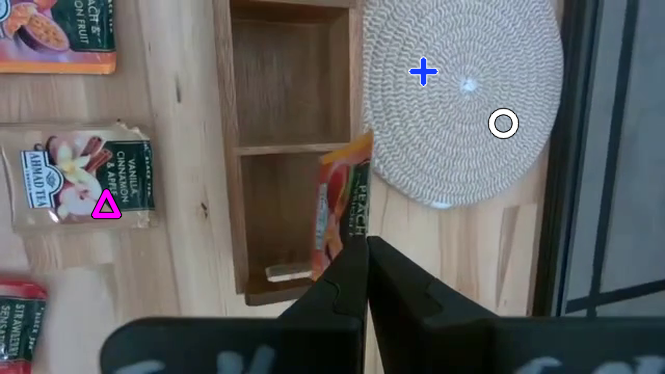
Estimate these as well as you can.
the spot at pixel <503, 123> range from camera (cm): 28.1
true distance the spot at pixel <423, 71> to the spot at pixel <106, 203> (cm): 23.1
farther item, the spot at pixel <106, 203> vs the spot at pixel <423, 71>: spot at pixel <423, 71>
